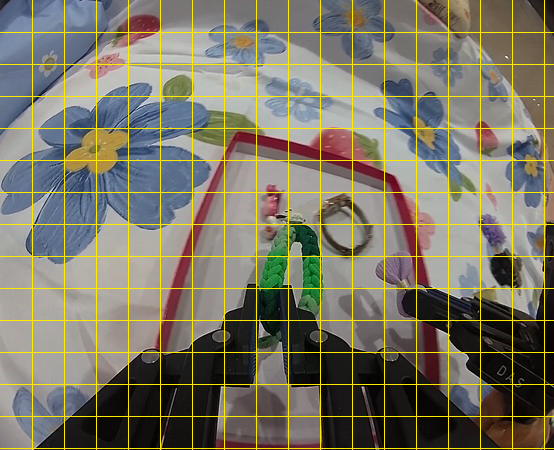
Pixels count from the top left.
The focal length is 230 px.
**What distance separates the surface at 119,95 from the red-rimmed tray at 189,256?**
approx. 289 mm

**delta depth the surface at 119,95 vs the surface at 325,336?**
approx. 167 mm

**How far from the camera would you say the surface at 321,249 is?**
approx. 212 mm

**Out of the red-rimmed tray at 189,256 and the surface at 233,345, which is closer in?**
the surface at 233,345

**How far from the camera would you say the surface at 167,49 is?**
approx. 302 mm

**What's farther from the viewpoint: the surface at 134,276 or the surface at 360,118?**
the surface at 360,118

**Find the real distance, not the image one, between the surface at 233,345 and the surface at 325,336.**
approx. 34 mm

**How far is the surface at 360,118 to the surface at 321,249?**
approx. 273 mm

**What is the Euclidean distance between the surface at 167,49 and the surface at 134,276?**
approx. 408 mm

